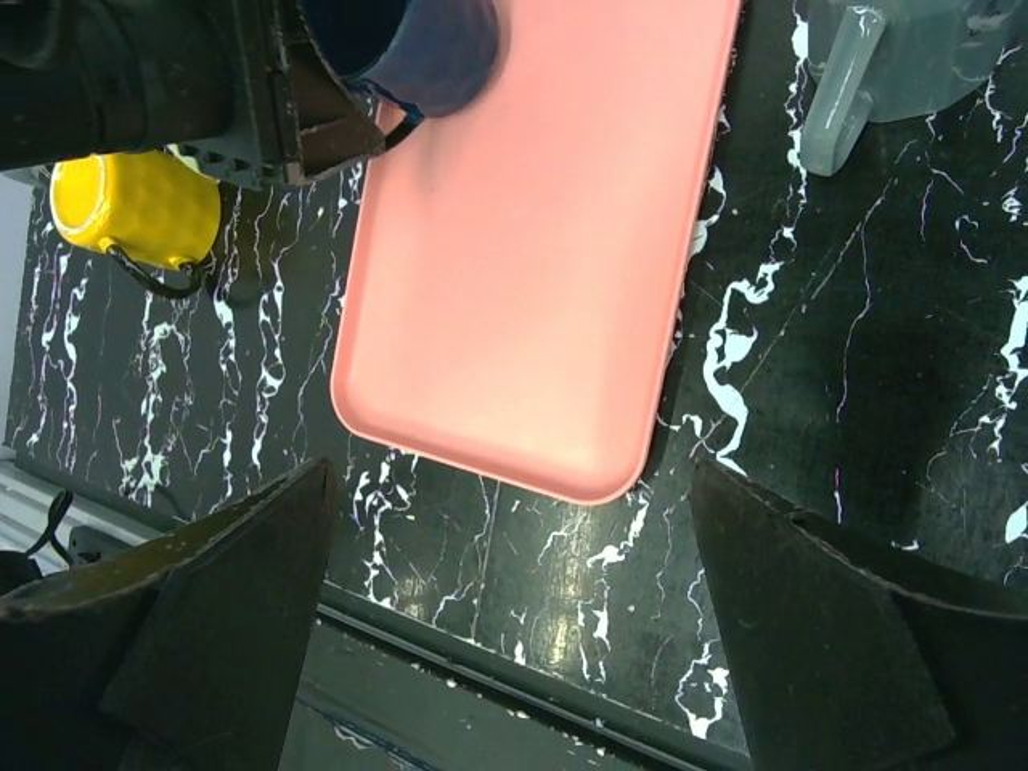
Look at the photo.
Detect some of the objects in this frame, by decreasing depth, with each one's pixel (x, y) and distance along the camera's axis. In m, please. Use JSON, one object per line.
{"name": "yellow mug", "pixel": [150, 208], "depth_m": 0.451}
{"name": "pink tray", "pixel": [518, 267], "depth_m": 0.371}
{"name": "clear plastic pitcher", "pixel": [871, 60], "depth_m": 0.236}

